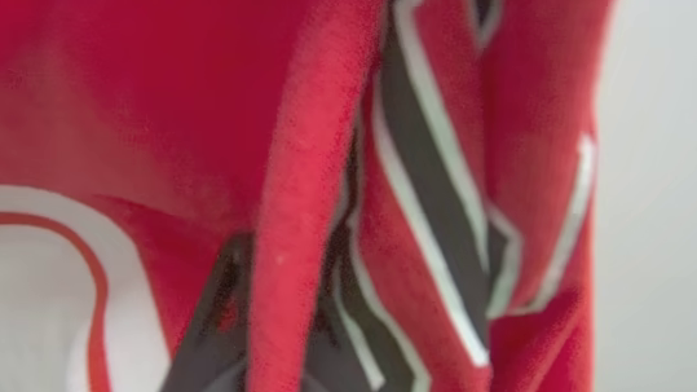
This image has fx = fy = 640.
1. Does the point at (625,82) lie beyond 90 cm of the camera? Format: JSON
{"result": false}
2. Now find how far the point at (647,78) is from the point at (667,184). (in centimeters) Format: JSON
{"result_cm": 9.5}
3. How long would a straight line from the point at (625,82) to the point at (662,61) be? (in centimeters) Format: JSON
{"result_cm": 3.1}
